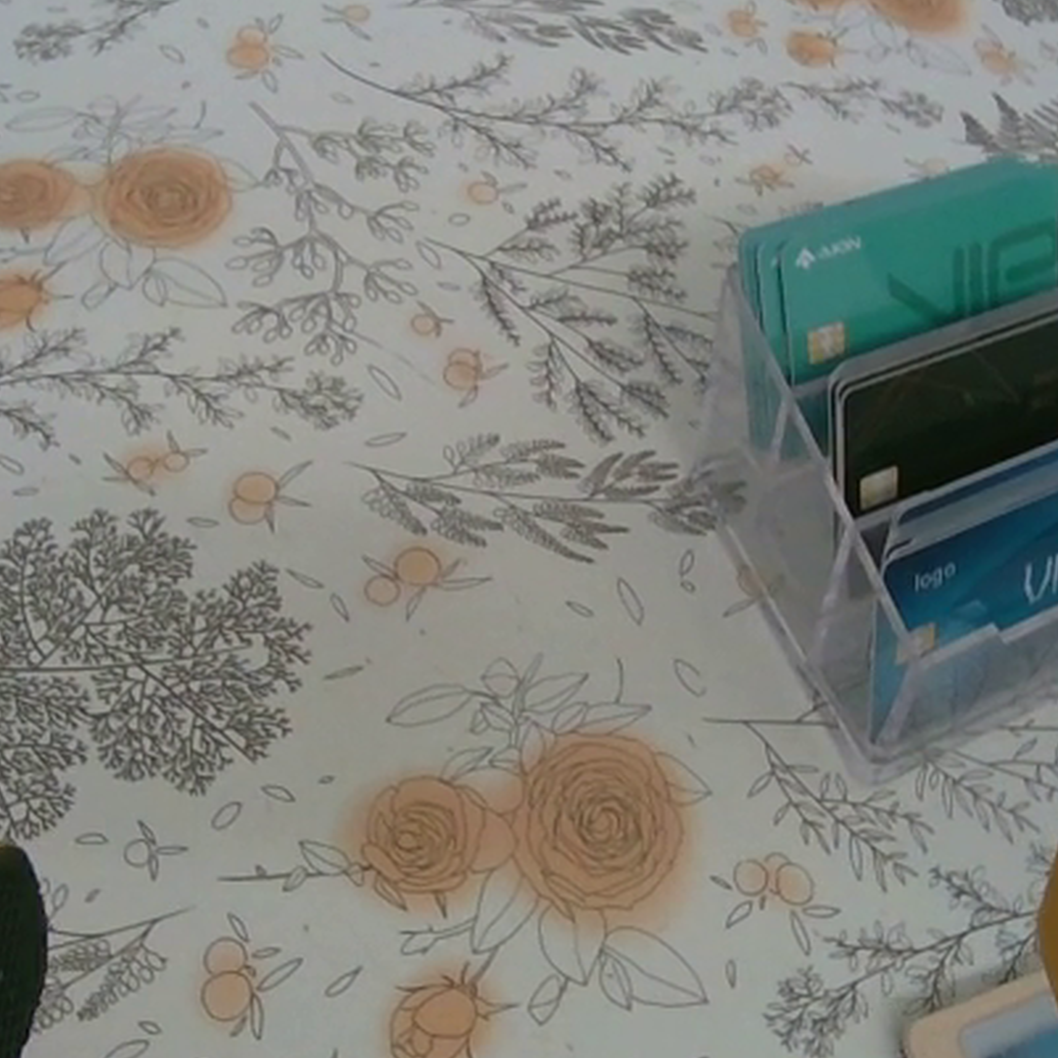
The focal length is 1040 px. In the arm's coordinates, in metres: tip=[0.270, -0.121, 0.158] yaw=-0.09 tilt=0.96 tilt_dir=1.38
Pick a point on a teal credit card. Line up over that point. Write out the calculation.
Teal credit card: at (916, 257)
Where the gripper would land: (443, 997)
Error right in the picture ≈ 0.107 m
Error up in the picture ≈ 0.161 m
Picture right, in the arm's axes = (cos(yaw), sin(yaw)) = (cos(-0.09), sin(-0.09)) = (0.996, -0.090)
Picture up, in the arm's axes = (-sin(yaw), cos(yaw)) = (0.090, 0.996)
Move = error right × picture right + error up × picture up = 0.107 × (0.996, -0.090) + 0.161 × (0.090, 0.996) = (0.121, 0.151) m
Target = tip + move = (0.270, -0.121) + (0.121, 0.151) = (0.391, 0.030) m
Distance to move = √(0.121² + 0.151²) = 0.193 m
Lined up already (within 0.02 m)? 0.193 ≥ 0.02, so no
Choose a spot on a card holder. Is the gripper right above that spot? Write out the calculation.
Card holder: at (795, 539)
Where the gripper would land: (443, 997)
Error right in the picture ≈ 0.080 m
Error up in the picture ≈ 0.100 m
Picture right, in the arm's axes = (cos(yaw), sin(yaw)) = (cos(-0.09), sin(-0.09)) = (0.996, -0.090)
Picture up, in the arm's axes = (-sin(yaw), cos(yaw)) = (0.090, 0.996)
Move = error right × picture right + error up × picture up = 0.080 × (0.996, -0.090) + 0.100 × (0.090, 0.996) = (0.089, 0.092) m
Target = tip + move = (0.270, -0.121) + (0.089, 0.092) = (0.359, -0.029) m
Distance to move = √(0.089² + 0.092²) = 0.128 m
Lined up (within 0.02 m)? 0.128 ≥ 0.02, so no
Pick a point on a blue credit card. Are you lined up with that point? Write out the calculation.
Blue credit card: at (1017, 565)
Where the gripper would land: (443, 997)
Error right in the picture ≈ 0.130 m
Error up in the picture ≈ 0.091 m
Picture right, in the arm's axes = (cos(yaw), sin(yaw)) = (cos(-0.09), sin(-0.09)) = (0.996, -0.090)
Picture up, in the arm's axes = (-sin(yaw), cos(yaw)) = (0.090, 0.996)
Move = error right × picture right + error up × picture up = 0.130 × (0.996, -0.090) + 0.091 × (0.090, 0.996) = (0.138, 0.079) m
Target = tip + move = (0.270, -0.121) + (0.138, 0.079) = (0.408, -0.042) m
Distance to move = √(0.138² + 0.079²) = 0.159 m
Lined up (within 0.02 m)? 0.159 ≥ 0.02, so no
